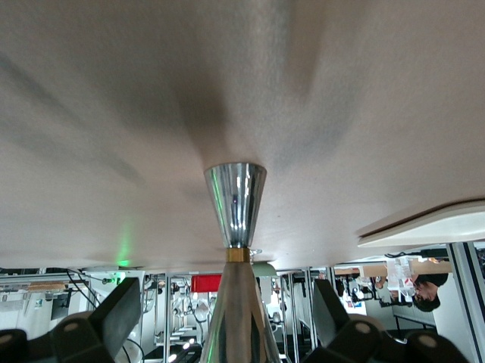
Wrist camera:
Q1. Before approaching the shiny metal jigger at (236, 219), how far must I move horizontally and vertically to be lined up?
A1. 0.2 inches to the right and 1.6 inches up.

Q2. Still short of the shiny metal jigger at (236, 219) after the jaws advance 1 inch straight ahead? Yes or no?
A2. no

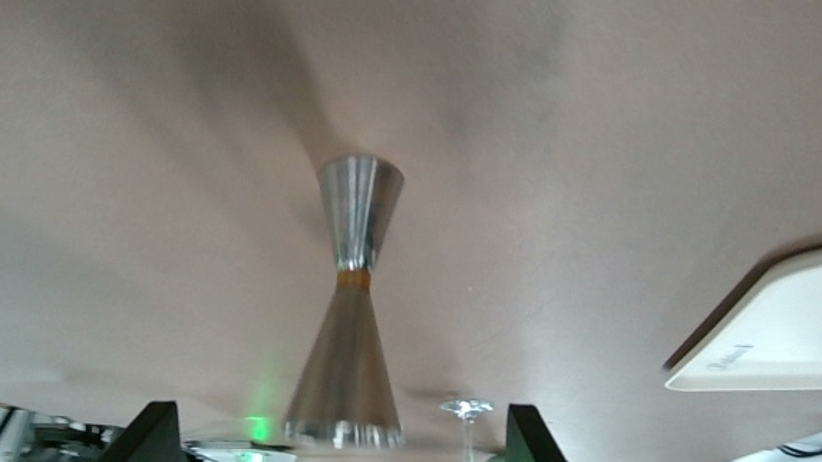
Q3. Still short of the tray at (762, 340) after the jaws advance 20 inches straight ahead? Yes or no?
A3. no

